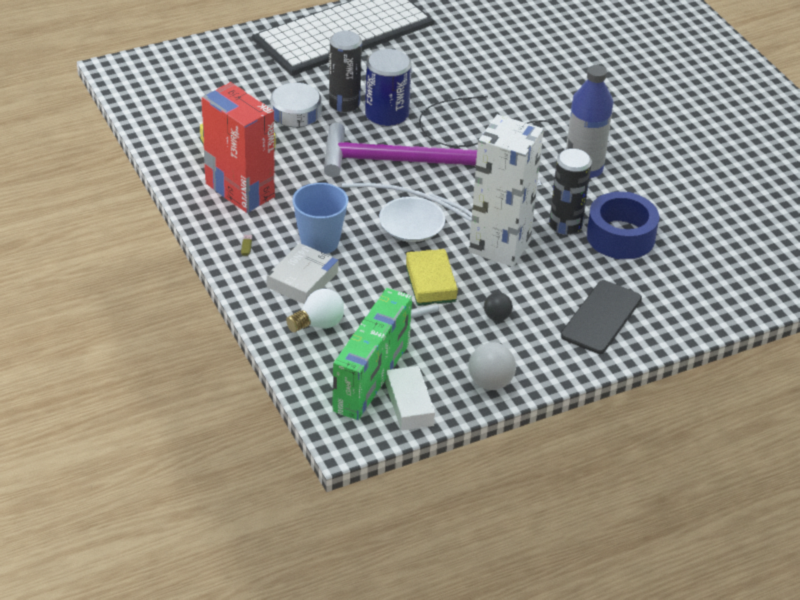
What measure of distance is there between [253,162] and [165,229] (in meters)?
1.094

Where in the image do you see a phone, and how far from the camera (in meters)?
(601,317), 2.594 meters

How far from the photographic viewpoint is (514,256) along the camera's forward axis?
8.748 feet

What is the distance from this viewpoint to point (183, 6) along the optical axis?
438.4 cm

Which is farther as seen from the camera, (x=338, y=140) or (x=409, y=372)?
(x=338, y=140)

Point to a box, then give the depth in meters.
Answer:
(238,147), 2.676 meters

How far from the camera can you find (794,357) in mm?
3537

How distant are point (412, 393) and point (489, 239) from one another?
1.116 feet

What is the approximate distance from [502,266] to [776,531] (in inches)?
34.47

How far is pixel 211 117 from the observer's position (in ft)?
8.832

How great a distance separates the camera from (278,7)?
4.397 meters

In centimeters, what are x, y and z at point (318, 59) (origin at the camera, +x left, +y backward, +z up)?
(14.1, -304.1, 41.5)

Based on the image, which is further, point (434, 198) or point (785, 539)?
point (785, 539)

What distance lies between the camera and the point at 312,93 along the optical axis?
2.932m

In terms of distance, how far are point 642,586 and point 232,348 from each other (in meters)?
0.948

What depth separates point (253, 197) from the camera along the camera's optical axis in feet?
8.995

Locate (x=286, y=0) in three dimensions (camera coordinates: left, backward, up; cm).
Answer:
(28.4, -442.1, 75.1)

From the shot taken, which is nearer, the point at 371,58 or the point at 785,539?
the point at 371,58

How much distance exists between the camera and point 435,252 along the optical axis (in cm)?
265.8
